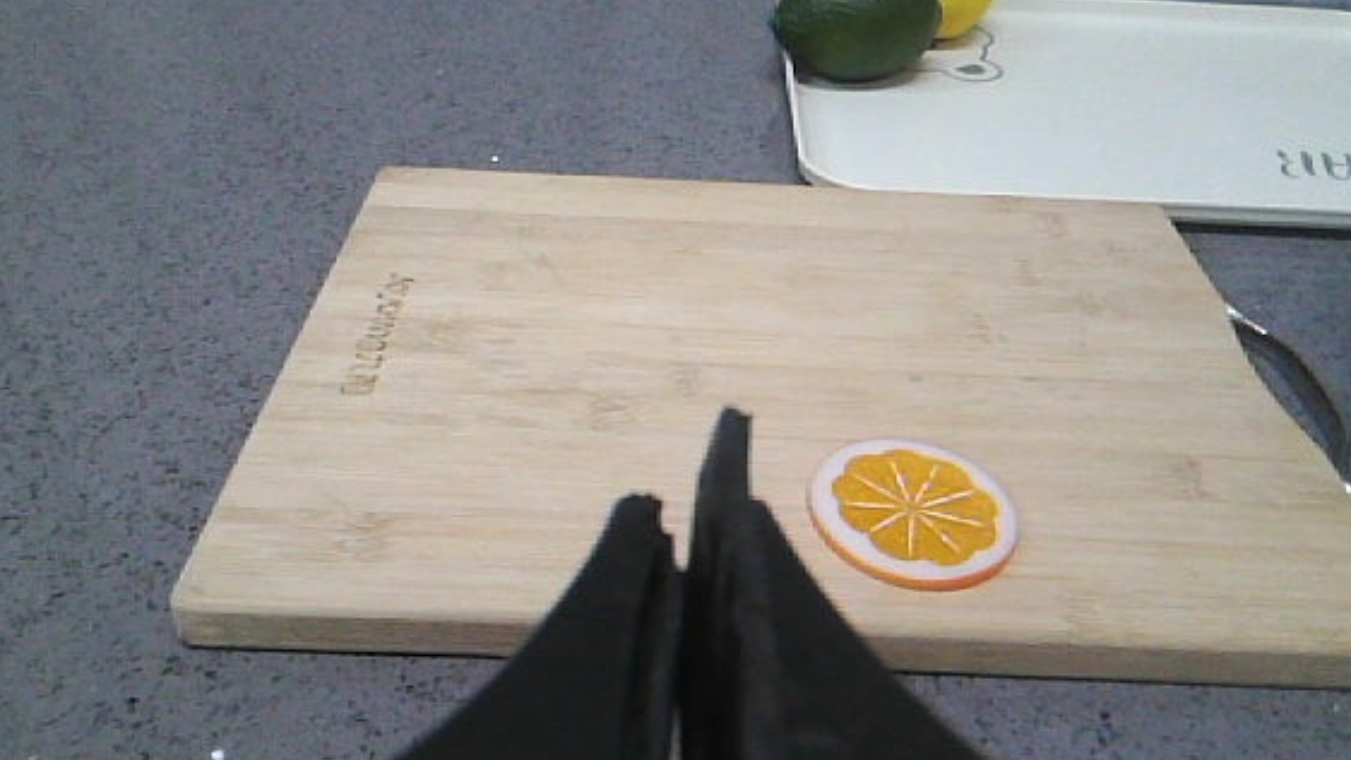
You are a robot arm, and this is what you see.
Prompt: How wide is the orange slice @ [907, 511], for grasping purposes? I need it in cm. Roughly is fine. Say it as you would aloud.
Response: Six centimetres.

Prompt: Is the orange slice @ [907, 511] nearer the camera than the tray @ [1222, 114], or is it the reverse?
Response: The orange slice.

